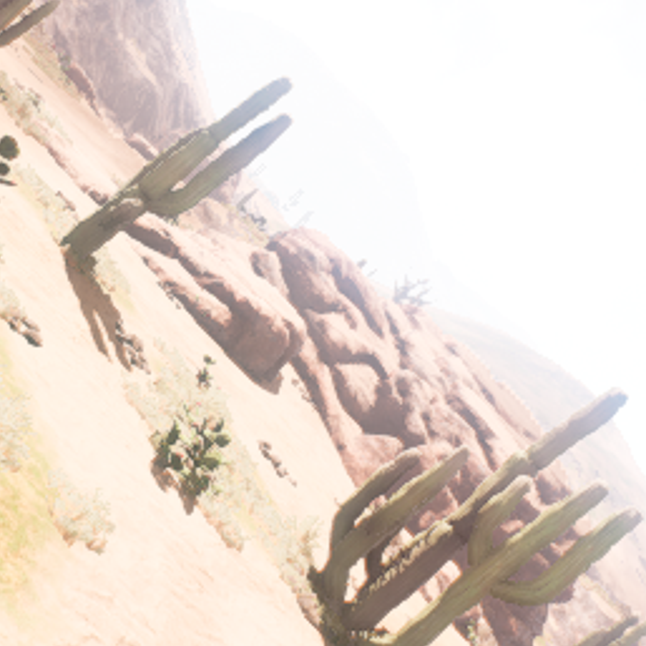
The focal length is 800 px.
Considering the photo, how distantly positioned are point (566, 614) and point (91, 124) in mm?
26509

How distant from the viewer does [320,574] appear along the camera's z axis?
9.79 m

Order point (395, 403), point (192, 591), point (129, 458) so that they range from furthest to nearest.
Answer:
point (395, 403) → point (129, 458) → point (192, 591)

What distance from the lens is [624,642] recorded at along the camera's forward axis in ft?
79.7

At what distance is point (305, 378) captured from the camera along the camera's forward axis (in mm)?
20690

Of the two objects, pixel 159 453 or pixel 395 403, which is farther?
pixel 395 403

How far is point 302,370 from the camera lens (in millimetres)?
20655

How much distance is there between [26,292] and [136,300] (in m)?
4.39

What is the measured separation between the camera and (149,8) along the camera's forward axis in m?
49.5

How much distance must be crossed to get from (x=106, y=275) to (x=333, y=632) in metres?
5.37

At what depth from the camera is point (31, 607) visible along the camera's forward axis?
3.89 metres

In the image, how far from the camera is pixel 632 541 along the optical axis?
73884 millimetres

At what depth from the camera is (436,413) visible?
21.8 metres

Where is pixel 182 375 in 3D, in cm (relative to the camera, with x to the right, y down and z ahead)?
(-189, 66, 1048)

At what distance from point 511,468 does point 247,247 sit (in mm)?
15190

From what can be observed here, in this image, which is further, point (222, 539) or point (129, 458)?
point (222, 539)

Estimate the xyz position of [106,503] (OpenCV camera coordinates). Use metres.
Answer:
(-1.46, 1.18, 5.32)

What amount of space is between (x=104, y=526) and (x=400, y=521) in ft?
15.0

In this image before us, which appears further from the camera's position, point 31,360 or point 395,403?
point 395,403

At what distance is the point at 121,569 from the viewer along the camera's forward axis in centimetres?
512

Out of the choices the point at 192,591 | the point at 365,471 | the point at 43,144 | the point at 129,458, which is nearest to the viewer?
the point at 192,591

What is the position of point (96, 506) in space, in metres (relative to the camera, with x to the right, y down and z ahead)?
(-1.52, 1.19, 5.28)

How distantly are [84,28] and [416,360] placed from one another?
95.6 ft
